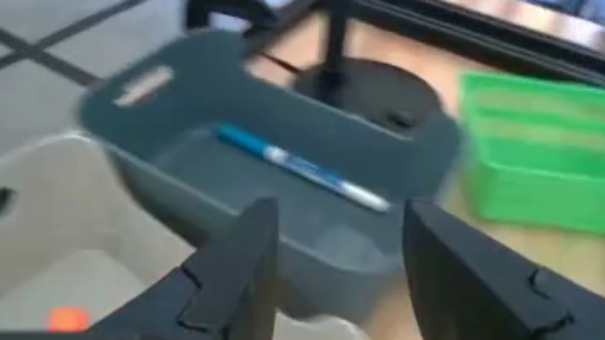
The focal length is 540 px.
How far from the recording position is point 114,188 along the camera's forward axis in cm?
28.5

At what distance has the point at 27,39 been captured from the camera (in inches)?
77.17

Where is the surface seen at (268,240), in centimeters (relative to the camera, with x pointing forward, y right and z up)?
(8.7, -0.5, -1.1)

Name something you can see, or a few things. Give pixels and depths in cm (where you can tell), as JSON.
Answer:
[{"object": "dark teal bin", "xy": [260, 161], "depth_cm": 39.4}, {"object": "bright green mesh basket", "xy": [577, 151]}, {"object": "blue-and-white marker", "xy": [300, 164], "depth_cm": 38.3}]

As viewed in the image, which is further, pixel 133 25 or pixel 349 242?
pixel 133 25

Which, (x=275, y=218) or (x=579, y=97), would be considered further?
(x=579, y=97)

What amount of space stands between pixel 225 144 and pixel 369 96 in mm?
119

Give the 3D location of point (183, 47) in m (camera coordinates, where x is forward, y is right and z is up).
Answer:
(0.364, -0.081, 0.084)

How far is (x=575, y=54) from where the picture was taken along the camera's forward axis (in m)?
0.549

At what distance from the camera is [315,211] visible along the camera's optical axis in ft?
1.194

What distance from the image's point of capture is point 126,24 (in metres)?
2.109

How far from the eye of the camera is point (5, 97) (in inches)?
66.07

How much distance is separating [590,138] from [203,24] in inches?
14.37

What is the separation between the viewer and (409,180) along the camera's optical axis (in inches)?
13.94

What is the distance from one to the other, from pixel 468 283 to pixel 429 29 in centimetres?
51.5

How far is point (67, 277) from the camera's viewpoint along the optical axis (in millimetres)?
309

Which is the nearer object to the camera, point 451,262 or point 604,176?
point 451,262

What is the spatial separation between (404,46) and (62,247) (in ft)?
1.245
